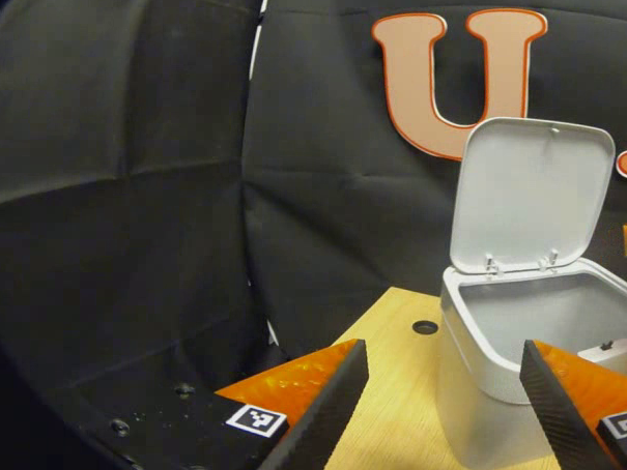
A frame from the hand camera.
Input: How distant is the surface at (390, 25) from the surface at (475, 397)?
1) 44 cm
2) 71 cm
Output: 2)
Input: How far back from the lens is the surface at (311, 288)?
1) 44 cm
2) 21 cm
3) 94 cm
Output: 3)
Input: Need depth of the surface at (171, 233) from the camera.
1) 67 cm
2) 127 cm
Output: 1)
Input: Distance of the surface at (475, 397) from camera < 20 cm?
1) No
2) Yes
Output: 1)
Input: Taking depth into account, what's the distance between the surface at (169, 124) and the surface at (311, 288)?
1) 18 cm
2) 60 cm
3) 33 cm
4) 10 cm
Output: 2)
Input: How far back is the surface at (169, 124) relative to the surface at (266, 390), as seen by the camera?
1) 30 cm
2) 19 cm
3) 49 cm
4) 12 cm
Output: 3)
